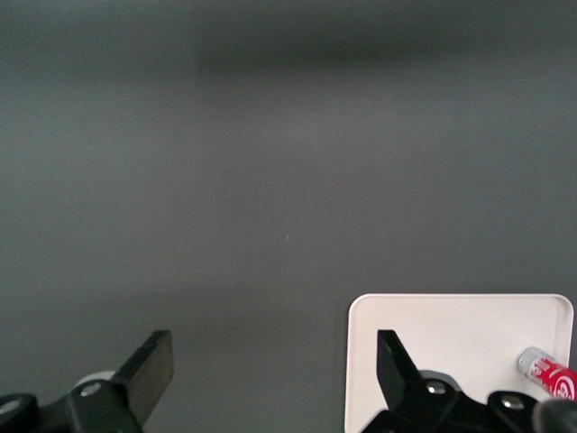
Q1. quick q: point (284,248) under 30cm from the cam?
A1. No

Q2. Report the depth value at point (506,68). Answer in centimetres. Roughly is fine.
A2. Maybe 54cm.

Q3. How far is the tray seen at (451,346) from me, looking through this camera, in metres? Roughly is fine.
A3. Roughly 0.57m from the viewpoint.

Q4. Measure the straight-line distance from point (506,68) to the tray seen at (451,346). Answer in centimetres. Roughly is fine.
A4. Somewhere around 46cm.

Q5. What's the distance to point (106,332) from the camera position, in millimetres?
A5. Roughly 540mm.

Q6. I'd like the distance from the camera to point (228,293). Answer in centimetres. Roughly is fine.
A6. Roughly 55cm.

